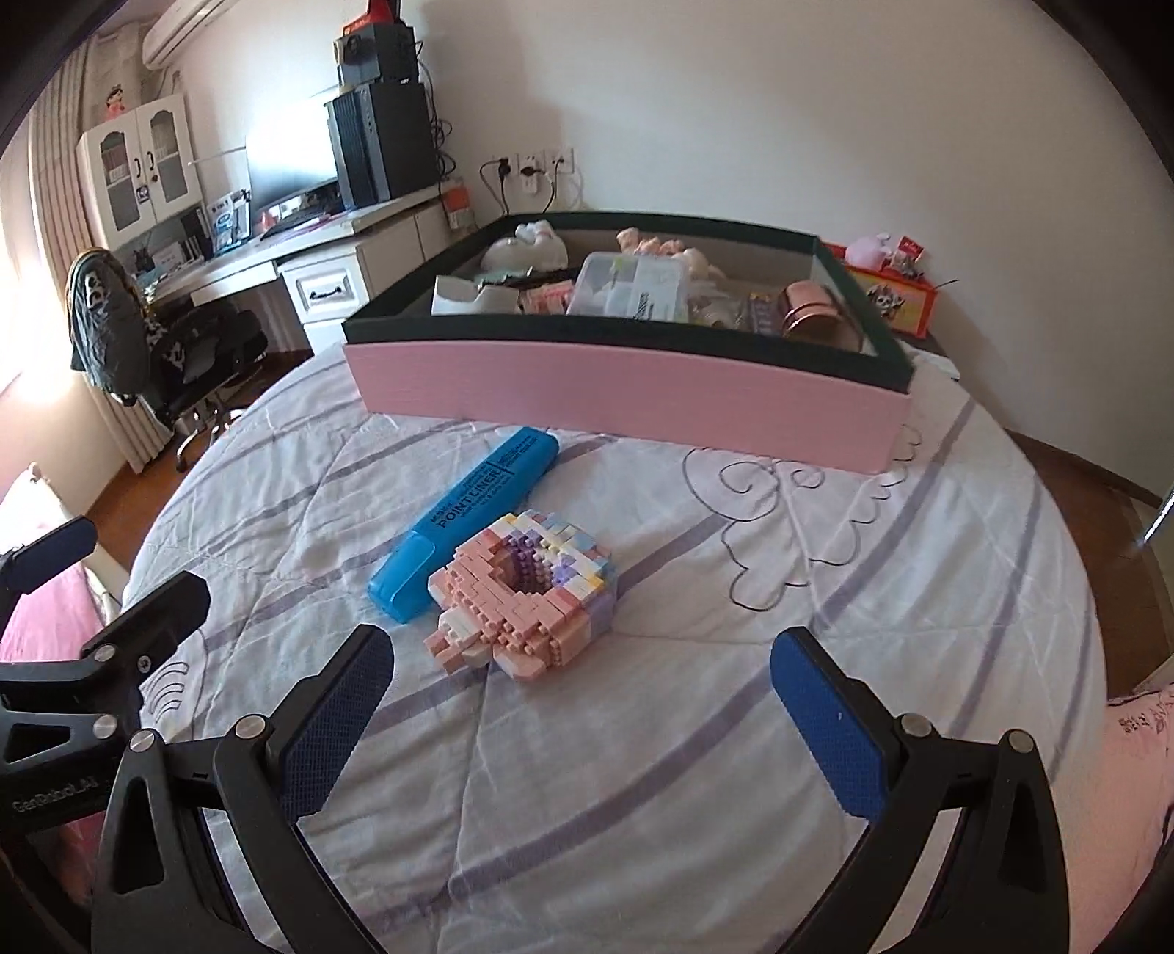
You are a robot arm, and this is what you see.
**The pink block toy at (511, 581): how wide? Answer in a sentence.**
Side to side, the width of the pink block toy at (511, 581) is about 6.1 cm.

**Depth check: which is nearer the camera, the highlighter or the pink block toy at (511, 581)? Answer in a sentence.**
Weighing the highlighter against the pink block toy at (511, 581) for camera distance, the nearer is the pink block toy.

